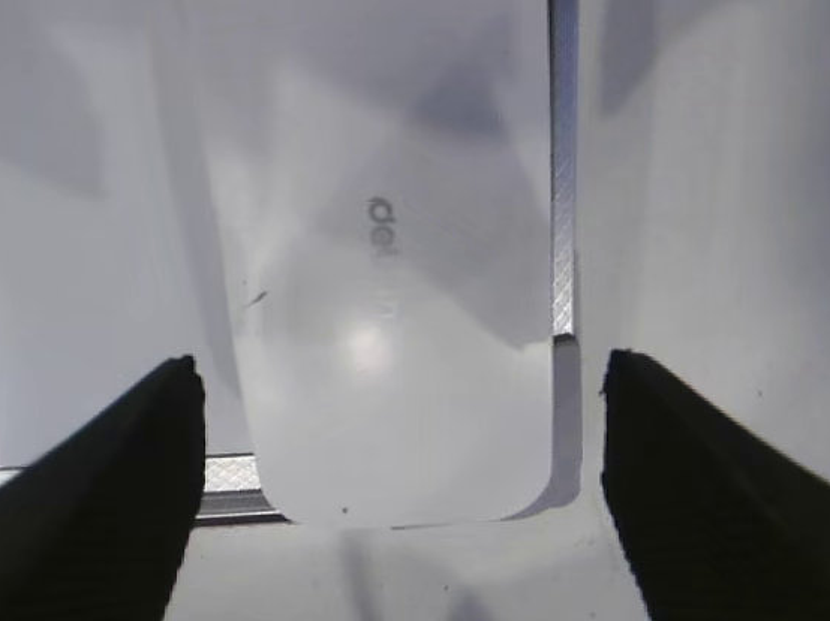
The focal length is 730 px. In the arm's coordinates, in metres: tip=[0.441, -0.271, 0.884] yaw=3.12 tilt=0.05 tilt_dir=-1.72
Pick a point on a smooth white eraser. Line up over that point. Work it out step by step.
Smooth white eraser: at (382, 214)
Spot straight below the gripper: (397, 325)
Offset right in the image: about -0.002 m
Offset up in the image: about 0.022 m
Image right, in the arm's axes = (cos(yaw), sin(yaw)) = (cos(3.12), sin(3.12)) = (-1.000, 0.022)
Image up, in the arm's axes = (-sin(yaw), cos(yaw)) = (-0.022, -1.000)
Move = offset right * image right + offset up * image up = -0.002 * (-1.000, 0.022) + 0.022 * (-0.022, -1.000) = (0.002, -0.022) m
Goal = tip + move = (0.441, -0.271) + (0.002, -0.022) = (0.443, -0.293) m
Distance to move = sqrt(0.002^2 + (-0.022)^2) = 0.022 m
Already lined up (within 0.02 m)? 0.022 >= 0.02, so no
